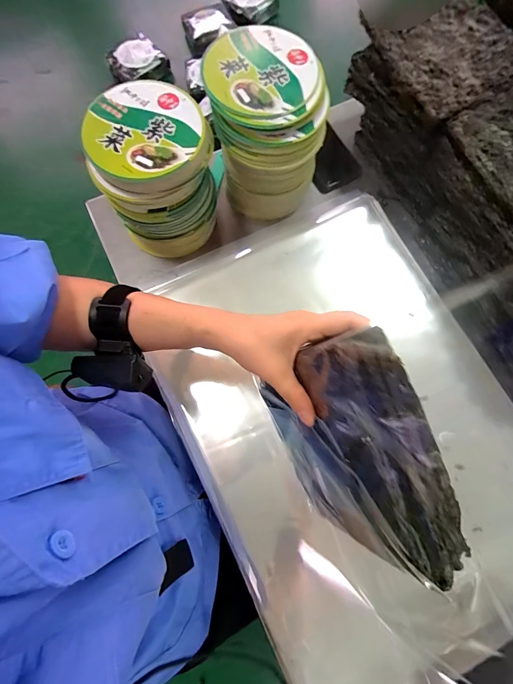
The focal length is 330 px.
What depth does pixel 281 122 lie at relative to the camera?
1.268 ft

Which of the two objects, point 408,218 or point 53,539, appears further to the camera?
point 408,218

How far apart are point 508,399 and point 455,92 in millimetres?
411

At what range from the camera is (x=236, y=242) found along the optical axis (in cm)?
52.6

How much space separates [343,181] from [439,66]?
0.18 m

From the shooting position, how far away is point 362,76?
49.4 centimetres

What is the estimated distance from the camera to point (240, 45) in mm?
415

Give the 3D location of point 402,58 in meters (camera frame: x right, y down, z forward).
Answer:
(0.196, -0.376, 0.441)

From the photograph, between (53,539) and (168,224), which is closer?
(53,539)

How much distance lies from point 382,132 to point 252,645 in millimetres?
1281

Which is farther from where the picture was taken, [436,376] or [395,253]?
[395,253]

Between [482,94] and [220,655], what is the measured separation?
1375 mm

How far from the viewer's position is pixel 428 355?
47.0 centimetres

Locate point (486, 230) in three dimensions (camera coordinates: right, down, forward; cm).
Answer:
(30.0, -14.3, 41.4)

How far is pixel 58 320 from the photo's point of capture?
32.1cm

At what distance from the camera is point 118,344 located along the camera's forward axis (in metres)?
0.32

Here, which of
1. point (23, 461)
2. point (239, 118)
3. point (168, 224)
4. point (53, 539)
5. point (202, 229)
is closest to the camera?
point (53, 539)

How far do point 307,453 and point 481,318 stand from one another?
355 mm

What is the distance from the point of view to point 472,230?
434 millimetres

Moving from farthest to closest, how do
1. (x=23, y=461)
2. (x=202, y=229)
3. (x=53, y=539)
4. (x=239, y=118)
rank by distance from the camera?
(x=202, y=229)
(x=239, y=118)
(x=23, y=461)
(x=53, y=539)

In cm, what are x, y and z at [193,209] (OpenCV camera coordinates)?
(-8.2, -17.5, 45.1)

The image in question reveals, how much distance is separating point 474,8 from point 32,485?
77.0cm

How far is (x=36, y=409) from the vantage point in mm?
248
